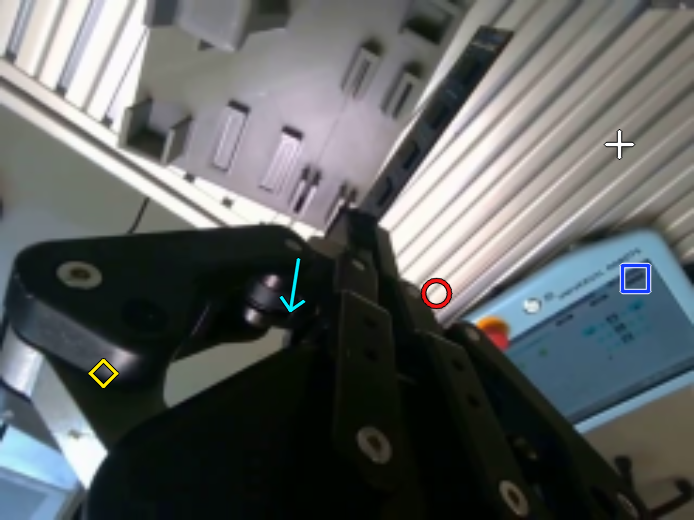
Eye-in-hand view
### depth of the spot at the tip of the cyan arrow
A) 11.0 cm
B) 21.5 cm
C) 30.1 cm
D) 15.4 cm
A

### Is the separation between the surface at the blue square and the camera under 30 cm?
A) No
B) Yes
A

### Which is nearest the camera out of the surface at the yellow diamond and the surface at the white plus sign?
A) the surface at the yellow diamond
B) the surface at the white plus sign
A

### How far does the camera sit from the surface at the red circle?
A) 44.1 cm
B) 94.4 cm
A

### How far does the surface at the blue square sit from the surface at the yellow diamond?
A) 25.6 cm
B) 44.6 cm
B

